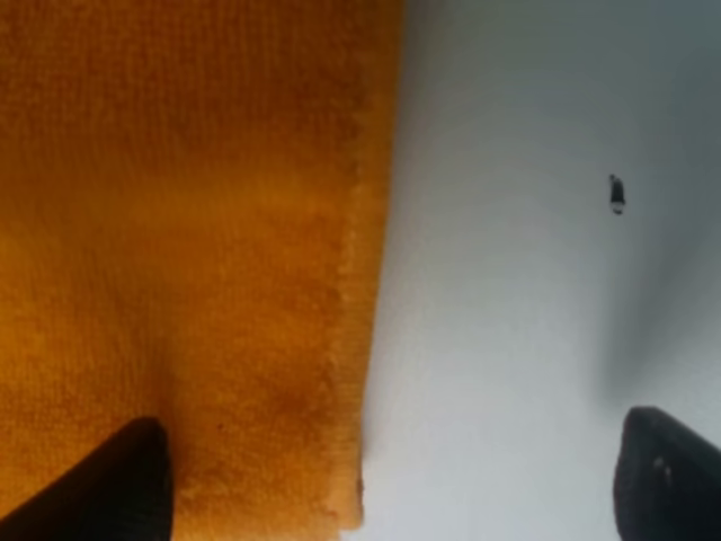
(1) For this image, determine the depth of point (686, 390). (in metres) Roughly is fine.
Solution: 0.12 metres
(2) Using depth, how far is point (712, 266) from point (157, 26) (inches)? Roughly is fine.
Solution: 4 inches
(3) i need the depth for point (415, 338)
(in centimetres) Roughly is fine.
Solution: 13 centimetres
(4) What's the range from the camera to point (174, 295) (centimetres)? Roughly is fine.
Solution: 12 centimetres
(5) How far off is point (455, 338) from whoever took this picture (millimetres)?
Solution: 125 millimetres
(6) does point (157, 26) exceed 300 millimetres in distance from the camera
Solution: nope
